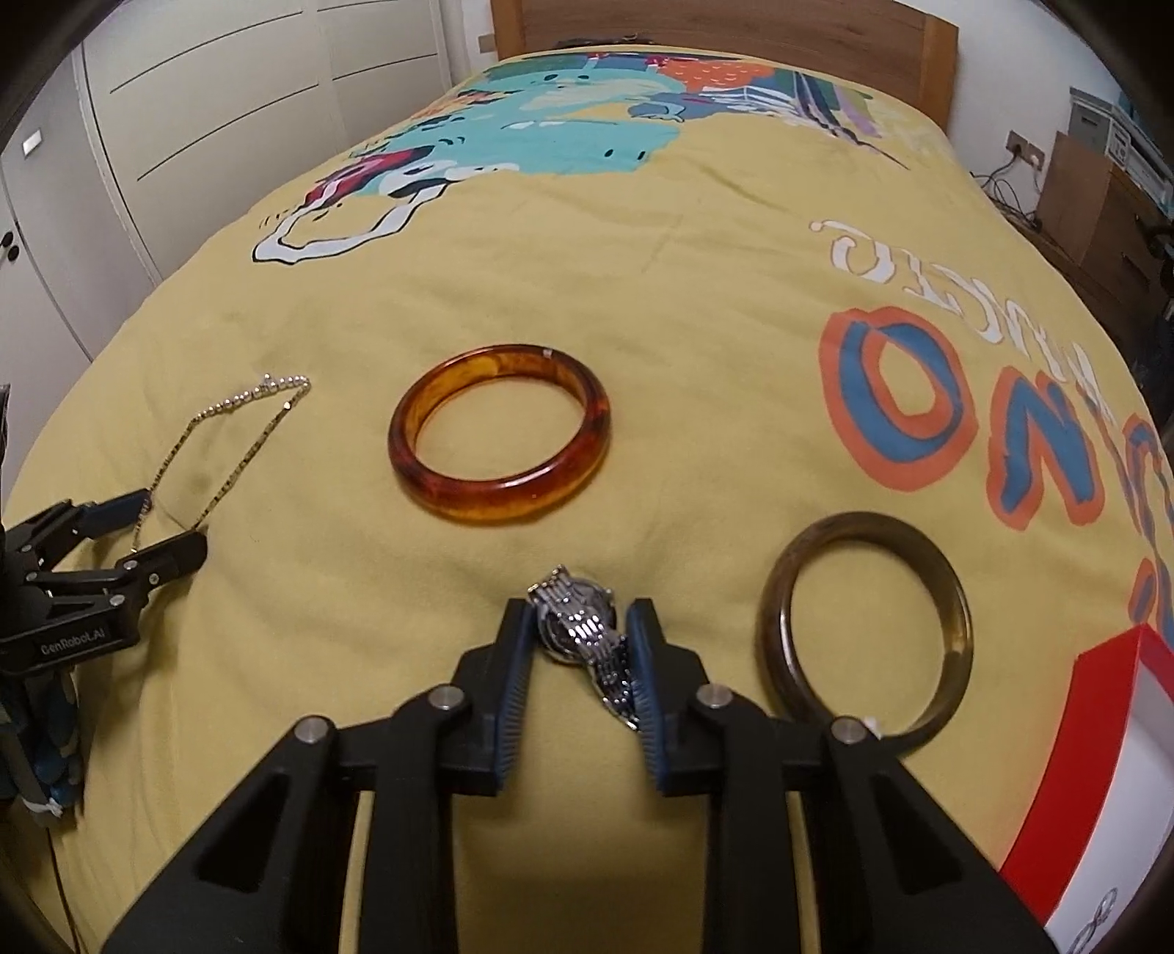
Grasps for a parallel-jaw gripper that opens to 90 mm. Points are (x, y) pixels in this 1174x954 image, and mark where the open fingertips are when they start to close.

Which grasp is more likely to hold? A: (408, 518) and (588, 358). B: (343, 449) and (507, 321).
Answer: A

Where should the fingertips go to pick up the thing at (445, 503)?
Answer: [[376, 467], [617, 381]]

